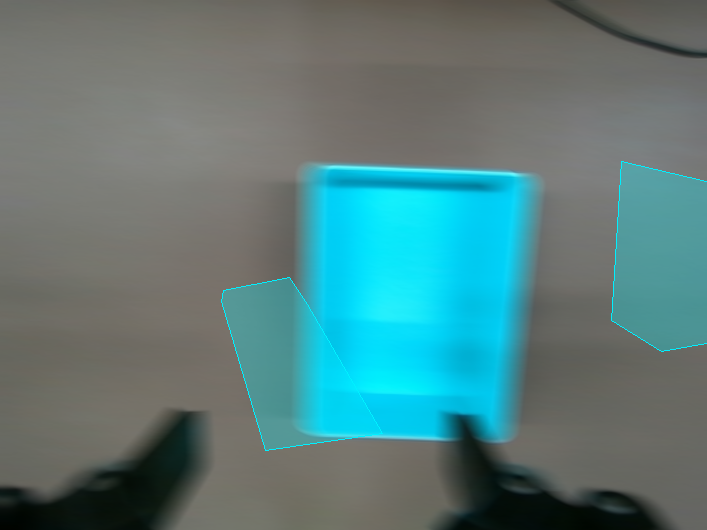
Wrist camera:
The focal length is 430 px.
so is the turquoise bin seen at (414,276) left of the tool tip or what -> no
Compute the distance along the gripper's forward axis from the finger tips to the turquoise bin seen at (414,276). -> 410mm
